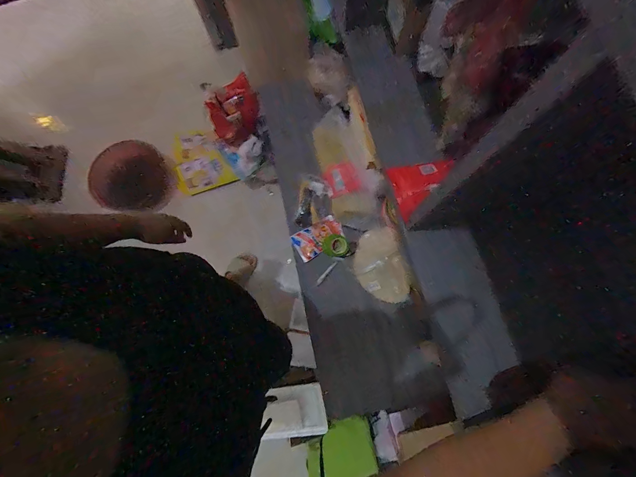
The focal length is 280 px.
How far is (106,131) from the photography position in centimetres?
126.5

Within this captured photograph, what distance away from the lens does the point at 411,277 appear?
832mm

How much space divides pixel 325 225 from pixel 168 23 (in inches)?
29.66

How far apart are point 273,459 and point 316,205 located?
36.40 inches

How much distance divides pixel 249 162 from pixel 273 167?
0.375ft

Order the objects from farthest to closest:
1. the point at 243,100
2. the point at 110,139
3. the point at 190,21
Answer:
the point at 110,139 > the point at 243,100 > the point at 190,21

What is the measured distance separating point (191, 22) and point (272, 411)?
1.273 metres

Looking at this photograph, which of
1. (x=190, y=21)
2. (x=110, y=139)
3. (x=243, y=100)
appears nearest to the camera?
(x=190, y=21)

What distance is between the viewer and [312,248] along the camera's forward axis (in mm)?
900

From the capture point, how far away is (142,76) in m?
1.072

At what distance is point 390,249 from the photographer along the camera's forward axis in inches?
33.47

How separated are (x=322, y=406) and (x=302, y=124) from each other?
112.9 cm

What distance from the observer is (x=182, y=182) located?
4.726ft

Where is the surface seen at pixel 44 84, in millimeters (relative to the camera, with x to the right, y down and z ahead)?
(-1105, -621, 1129)

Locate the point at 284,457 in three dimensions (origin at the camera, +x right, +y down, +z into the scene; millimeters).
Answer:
(-120, 789, 1009)

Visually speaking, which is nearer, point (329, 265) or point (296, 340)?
point (329, 265)

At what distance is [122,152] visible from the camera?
135.8 cm

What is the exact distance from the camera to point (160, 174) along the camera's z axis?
143.8 centimetres

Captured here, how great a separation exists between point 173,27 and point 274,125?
48.3 centimetres

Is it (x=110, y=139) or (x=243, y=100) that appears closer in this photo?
(x=243, y=100)

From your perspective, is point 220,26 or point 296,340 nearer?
point 220,26

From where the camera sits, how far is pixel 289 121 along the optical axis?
1224mm

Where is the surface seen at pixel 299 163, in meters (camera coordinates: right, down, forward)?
(-0.091, -0.367, 1.363)
